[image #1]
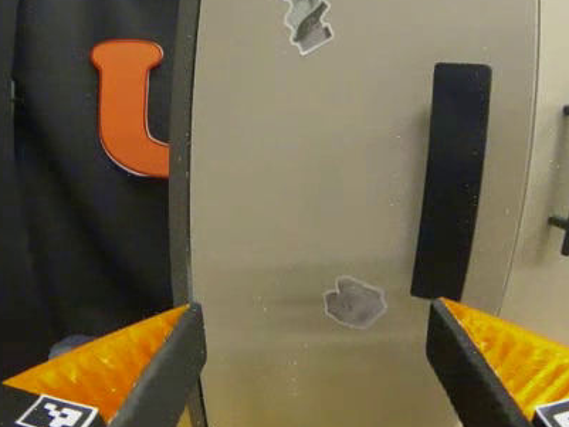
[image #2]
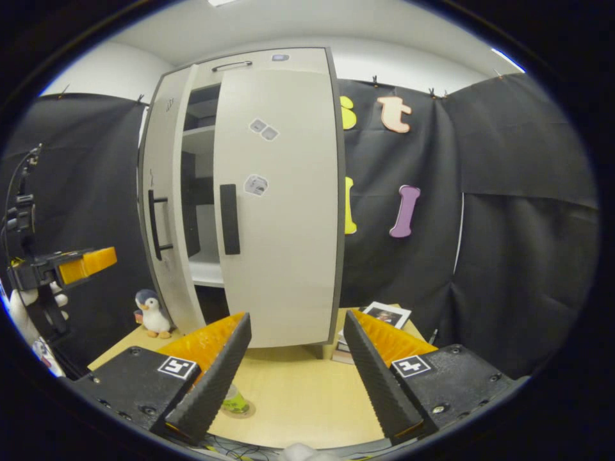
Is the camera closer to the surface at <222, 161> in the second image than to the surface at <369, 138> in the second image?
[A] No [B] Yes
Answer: [B]
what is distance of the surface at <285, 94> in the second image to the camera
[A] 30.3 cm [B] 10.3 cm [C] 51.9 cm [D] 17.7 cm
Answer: [A]
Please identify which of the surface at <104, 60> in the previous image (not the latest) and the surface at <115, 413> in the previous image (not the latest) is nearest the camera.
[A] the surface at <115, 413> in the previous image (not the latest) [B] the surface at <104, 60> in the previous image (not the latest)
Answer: [A]
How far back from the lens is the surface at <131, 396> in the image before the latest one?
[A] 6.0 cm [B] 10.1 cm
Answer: [B]
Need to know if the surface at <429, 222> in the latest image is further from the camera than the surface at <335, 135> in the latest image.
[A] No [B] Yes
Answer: [B]
